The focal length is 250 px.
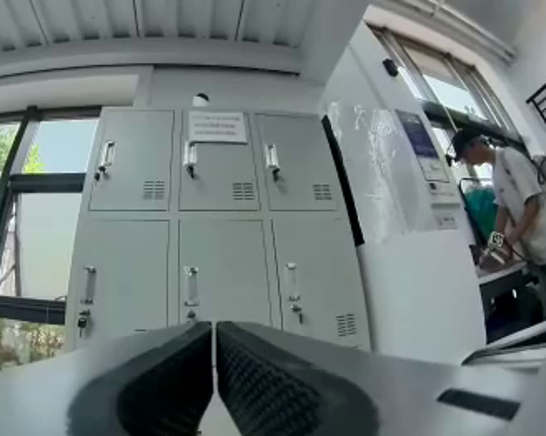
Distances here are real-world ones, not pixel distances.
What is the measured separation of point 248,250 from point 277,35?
5.558 ft

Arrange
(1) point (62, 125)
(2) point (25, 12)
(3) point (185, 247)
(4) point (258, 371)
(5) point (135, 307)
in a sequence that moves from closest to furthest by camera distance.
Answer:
(4) point (258, 371) < (5) point (135, 307) < (3) point (185, 247) < (2) point (25, 12) < (1) point (62, 125)

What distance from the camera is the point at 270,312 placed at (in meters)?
0.707

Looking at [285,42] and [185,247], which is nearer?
[185,247]

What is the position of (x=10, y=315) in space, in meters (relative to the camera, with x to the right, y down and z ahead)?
(-1.429, 0.601, 0.893)

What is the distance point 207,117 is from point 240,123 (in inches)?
5.10

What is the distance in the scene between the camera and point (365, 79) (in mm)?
2051

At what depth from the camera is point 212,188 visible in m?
0.783

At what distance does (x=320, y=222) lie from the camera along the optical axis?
0.862 metres

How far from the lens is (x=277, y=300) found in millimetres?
724

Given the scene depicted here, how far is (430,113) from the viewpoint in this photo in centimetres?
257.7

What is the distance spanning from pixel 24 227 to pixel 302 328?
1.787 meters

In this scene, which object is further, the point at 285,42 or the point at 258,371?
the point at 285,42

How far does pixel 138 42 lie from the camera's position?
4.404 ft

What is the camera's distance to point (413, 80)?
116.77 inches

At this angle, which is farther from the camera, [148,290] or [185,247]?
[185,247]

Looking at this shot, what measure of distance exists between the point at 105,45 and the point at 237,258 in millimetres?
1746

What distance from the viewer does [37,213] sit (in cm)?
121.0

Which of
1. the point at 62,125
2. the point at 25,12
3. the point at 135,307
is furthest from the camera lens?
the point at 62,125

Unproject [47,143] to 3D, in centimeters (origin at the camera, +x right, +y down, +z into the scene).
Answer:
(-165.0, -55.1, 134.0)

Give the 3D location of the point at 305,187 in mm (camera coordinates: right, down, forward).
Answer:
(115, -107, 893)

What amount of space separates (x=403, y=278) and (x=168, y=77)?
172.9 cm

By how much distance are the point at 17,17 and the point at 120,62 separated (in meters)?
0.864
